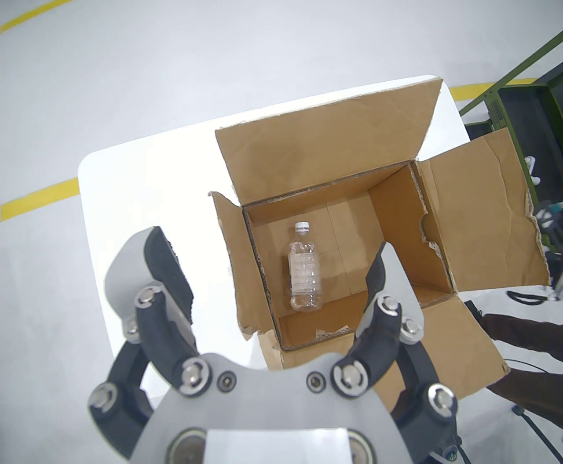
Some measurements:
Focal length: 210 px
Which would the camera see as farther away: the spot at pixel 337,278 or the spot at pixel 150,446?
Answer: My answer is the spot at pixel 337,278.
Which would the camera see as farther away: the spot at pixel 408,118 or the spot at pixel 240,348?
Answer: My answer is the spot at pixel 240,348.
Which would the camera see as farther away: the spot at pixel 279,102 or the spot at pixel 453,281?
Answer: My answer is the spot at pixel 279,102.
